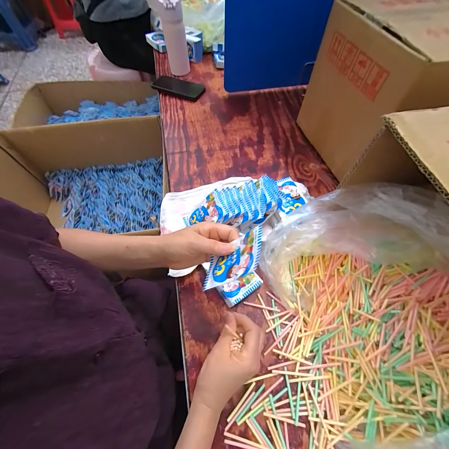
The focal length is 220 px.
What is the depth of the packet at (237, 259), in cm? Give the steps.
Opposite edges: (262, 225), (204, 290)
True size parallel to the image plane ≈ 11.5 cm
Size in the image = √((262 − 204)² + (290 − 225)²) = 87 px
Distance = focal length × true size / size in the image = 220 × 11.5 / 87 = 29.1 cm
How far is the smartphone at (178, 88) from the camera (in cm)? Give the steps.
Opposite edges: (154, 81), (202, 94)
True size parallel to the image plane ≈ 16.4 cm
Size in the image = √((202 − 154)² + (94 − 81)²) = 50 px
Distance = focal length × true size / size in the image = 220 × 16.4 / 50 = 72.2 cm
